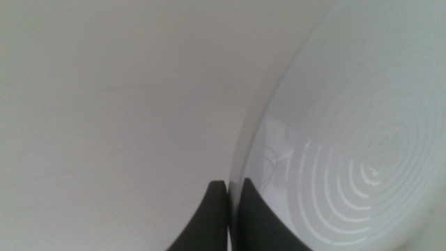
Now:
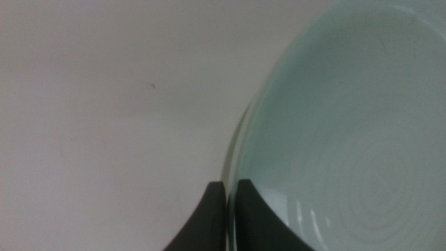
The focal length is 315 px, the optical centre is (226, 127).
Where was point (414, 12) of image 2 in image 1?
out of view
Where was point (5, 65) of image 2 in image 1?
out of view
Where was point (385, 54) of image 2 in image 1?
out of view
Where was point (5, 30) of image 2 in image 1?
out of view
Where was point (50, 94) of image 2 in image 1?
out of view
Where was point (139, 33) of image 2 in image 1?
out of view
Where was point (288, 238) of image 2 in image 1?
on the gripper
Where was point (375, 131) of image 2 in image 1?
out of view
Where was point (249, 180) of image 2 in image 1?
on the gripper
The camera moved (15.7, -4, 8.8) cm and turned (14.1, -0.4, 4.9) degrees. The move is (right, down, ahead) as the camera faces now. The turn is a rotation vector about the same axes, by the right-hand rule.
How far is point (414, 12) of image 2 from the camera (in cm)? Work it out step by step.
In image 1: out of view, so can't triangulate
Estimated depth ≈ 14.9 cm
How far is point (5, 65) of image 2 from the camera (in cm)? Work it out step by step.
In image 1: out of view, so can't triangulate
Estimated depth ≈ 14.3 cm
